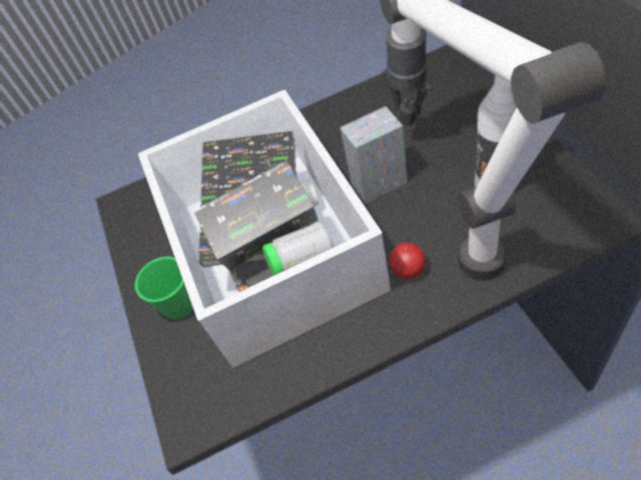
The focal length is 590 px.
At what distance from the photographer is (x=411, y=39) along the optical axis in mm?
957

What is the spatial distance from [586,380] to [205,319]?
1.179m

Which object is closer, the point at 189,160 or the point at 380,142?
the point at 380,142

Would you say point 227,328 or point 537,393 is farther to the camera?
point 537,393

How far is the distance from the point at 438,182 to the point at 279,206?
372 millimetres

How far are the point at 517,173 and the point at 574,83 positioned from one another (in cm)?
19.1

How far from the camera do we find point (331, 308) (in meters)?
0.982

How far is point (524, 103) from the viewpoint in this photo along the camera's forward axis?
58.6 centimetres

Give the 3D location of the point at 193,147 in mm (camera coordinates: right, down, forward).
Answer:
(-242, -177, 1118)

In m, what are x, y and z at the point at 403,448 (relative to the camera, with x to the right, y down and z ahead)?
(0.227, 0.574, 1.612)

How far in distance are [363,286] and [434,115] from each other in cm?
47.7

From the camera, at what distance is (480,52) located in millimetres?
668

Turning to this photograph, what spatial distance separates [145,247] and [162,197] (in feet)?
0.635

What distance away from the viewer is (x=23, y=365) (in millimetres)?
1991

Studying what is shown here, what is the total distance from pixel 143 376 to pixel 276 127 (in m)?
0.532

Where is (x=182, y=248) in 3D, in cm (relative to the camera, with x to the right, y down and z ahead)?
(-22.6, 1.4, 96.3)

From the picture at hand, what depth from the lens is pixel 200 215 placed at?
0.938 meters

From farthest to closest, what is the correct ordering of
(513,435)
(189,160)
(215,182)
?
(513,435) → (189,160) → (215,182)

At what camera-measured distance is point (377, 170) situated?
1092 mm

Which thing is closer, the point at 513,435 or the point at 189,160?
the point at 189,160

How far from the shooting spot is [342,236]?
3.627 ft

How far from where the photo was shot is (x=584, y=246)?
100.6cm

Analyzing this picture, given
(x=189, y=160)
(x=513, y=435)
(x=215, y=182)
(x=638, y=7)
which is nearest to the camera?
(x=638, y=7)
